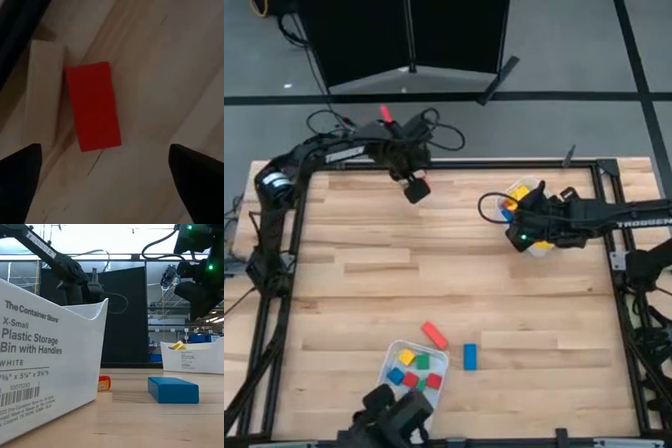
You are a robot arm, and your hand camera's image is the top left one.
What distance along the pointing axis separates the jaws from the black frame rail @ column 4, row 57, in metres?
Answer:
Still 0.052 metres.
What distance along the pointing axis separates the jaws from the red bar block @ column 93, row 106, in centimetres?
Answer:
4.3 centimetres in the pointing direction.
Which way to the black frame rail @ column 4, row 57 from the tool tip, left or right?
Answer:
For the black frame rail @ column 4, row 57, it's left.
